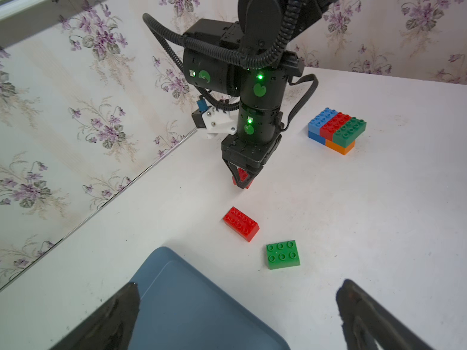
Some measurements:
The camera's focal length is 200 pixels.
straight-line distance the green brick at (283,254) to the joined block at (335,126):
27 cm
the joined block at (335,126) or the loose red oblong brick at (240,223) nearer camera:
The loose red oblong brick
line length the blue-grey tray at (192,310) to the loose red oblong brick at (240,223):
15 cm
